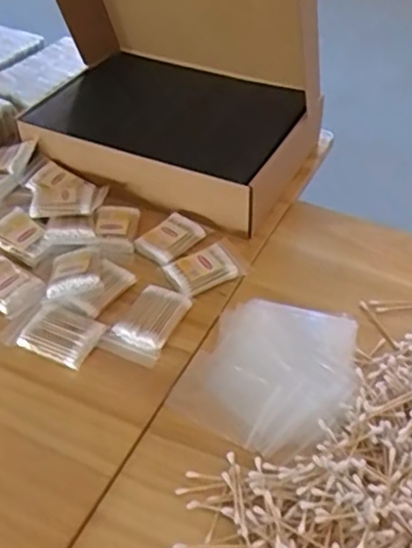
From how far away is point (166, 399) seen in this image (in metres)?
0.62

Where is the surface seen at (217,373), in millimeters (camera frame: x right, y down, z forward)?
(12, 98, 633)

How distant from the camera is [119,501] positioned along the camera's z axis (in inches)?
21.82

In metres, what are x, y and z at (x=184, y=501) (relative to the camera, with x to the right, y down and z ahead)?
(-0.017, 0.193, 0.550)

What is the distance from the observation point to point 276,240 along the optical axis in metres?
0.78

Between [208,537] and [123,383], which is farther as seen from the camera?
[123,383]

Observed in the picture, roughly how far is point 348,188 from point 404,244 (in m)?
1.01

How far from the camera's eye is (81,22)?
36.32 inches

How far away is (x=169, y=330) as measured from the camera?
26.30 inches

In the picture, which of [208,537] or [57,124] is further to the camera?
[57,124]

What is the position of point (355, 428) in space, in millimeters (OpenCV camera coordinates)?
(132, 135, 557)

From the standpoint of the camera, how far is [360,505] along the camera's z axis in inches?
19.57

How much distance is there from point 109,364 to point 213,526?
7.73 inches

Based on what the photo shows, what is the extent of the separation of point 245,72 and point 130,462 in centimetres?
62.0

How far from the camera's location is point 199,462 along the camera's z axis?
572mm

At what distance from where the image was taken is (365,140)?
177.5 cm

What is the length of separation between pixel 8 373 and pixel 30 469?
107 mm

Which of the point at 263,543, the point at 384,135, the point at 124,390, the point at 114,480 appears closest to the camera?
the point at 263,543

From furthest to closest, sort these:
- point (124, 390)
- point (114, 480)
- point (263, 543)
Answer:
point (124, 390), point (114, 480), point (263, 543)

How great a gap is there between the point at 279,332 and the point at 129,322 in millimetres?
156

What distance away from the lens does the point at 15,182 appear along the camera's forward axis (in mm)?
816

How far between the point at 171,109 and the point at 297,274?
1.055 feet

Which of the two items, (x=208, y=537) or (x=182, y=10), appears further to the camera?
(x=182, y=10)
